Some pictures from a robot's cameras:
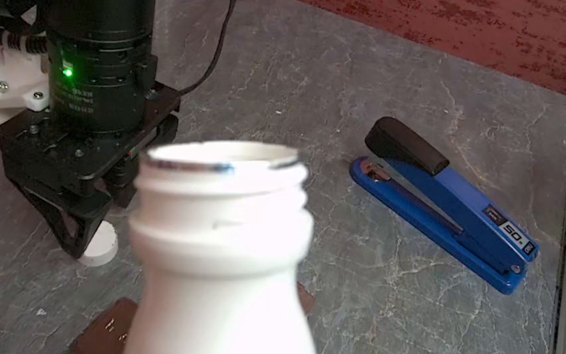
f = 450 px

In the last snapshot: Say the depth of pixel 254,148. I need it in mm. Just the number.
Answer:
70
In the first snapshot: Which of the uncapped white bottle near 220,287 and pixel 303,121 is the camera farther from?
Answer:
pixel 303,121
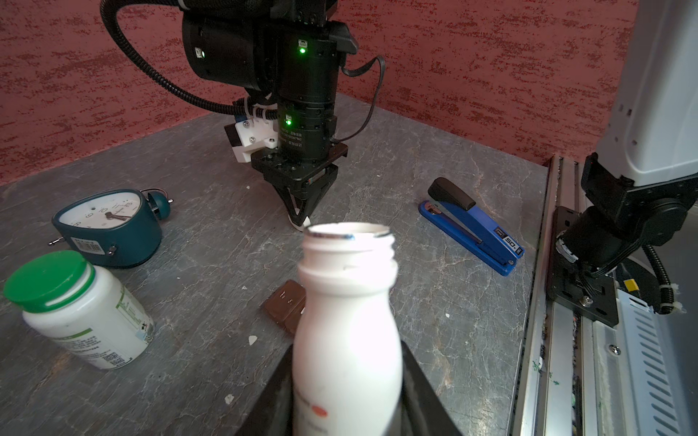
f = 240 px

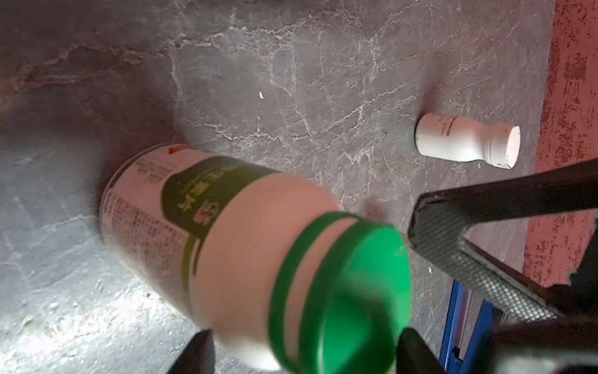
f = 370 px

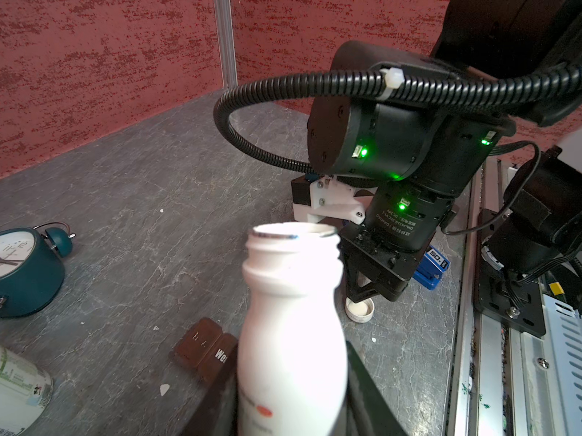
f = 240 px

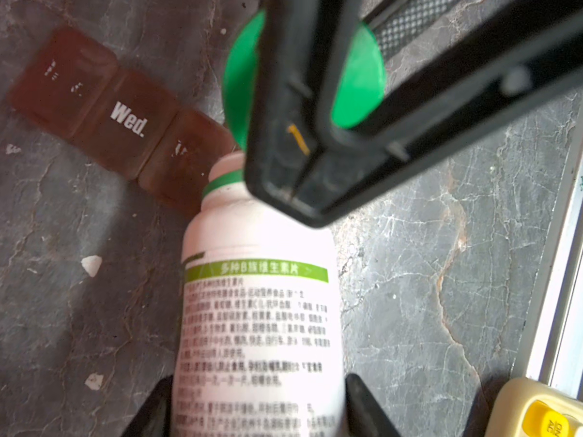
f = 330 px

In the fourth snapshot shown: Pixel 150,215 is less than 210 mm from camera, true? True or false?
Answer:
False.
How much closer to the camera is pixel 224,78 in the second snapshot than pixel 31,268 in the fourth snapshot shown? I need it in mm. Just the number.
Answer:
37
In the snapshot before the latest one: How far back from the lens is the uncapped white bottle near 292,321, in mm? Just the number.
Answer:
65
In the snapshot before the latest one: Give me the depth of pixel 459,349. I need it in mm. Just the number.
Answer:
272
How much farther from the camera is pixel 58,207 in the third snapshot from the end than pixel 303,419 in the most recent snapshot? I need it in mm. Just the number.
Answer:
65
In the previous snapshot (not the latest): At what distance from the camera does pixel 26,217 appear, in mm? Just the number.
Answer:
367
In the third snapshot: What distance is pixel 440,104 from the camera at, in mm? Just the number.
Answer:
339
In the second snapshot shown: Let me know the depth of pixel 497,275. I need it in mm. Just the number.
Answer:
328
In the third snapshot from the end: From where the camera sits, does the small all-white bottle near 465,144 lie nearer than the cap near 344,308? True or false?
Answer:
False.
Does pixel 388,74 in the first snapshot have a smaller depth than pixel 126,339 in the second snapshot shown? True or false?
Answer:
False.
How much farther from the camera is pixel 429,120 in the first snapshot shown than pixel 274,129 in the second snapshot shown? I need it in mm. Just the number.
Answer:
255
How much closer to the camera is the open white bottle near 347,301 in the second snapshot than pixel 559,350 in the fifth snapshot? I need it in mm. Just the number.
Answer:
152
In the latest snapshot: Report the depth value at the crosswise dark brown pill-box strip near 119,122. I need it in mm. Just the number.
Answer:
127
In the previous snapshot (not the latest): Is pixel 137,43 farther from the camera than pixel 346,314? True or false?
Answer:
True.
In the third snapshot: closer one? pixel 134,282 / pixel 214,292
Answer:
pixel 214,292
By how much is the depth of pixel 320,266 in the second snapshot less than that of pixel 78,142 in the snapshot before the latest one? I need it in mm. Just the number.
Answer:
454
